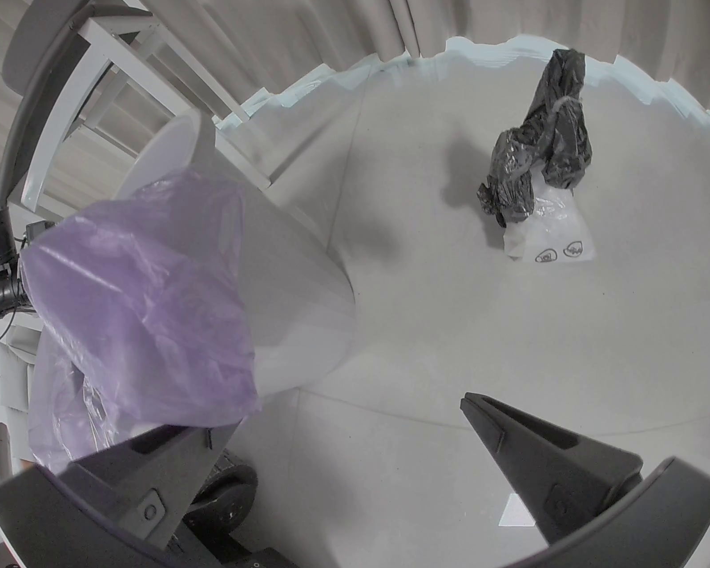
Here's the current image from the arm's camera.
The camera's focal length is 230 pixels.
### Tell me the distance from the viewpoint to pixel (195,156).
0.079 m.

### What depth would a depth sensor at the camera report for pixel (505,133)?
0.164 m.

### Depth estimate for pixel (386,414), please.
0.239 m.

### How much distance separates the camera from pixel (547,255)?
0.196 m.

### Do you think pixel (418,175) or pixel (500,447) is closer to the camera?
Pixel (500,447).

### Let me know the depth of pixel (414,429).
0.223 m.

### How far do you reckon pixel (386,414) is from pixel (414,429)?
0.035 m.

